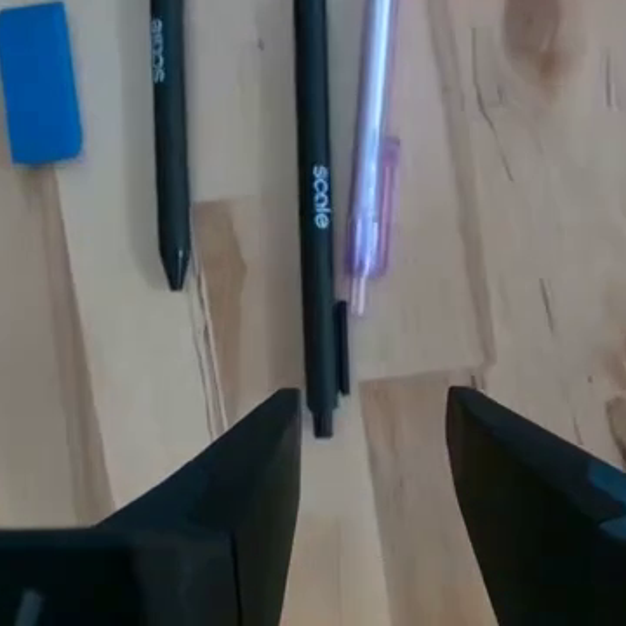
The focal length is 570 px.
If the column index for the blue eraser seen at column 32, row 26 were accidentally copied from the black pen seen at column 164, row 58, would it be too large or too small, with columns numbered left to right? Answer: Too large.
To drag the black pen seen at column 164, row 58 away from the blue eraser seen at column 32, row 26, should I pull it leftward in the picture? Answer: No.
